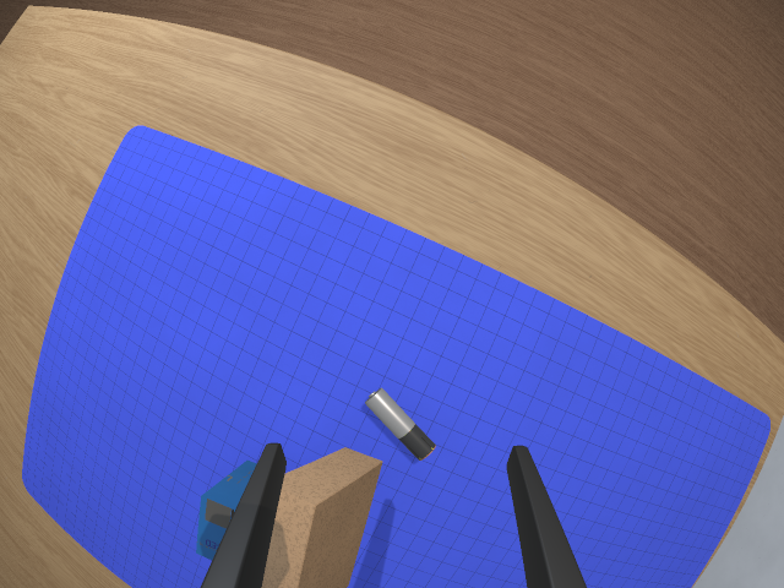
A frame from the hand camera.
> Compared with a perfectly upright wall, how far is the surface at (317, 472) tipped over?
0 deg
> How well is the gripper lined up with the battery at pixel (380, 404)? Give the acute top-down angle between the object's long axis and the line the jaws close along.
47 deg
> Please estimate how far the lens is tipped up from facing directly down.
6 deg
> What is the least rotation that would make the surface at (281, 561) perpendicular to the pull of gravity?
17 deg
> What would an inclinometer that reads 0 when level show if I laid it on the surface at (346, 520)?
73 deg
